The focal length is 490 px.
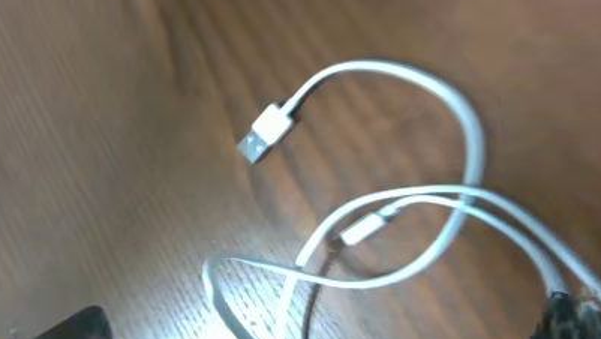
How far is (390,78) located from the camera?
214 millimetres

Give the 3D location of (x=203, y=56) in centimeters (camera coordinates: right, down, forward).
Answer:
(-4.8, -5.6, 24.4)

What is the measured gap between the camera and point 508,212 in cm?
19.2

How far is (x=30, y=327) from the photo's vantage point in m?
0.251

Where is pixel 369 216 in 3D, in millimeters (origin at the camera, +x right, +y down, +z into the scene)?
(30, 20, 208)

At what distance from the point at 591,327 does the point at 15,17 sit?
0.318 m

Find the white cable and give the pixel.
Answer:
[267, 131]

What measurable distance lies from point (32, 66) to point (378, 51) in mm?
194

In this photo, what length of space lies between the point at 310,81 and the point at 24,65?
17.1cm

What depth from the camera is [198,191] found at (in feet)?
0.767

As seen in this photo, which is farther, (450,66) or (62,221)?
(62,221)

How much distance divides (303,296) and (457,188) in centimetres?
8.0

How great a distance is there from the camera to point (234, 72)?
0.237 meters

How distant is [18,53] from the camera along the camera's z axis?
0.280m

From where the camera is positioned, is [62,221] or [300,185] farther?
[62,221]

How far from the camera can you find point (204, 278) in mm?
226

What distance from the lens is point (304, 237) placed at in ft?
0.706

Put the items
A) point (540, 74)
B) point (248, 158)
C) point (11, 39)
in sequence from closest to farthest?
1. point (540, 74)
2. point (248, 158)
3. point (11, 39)
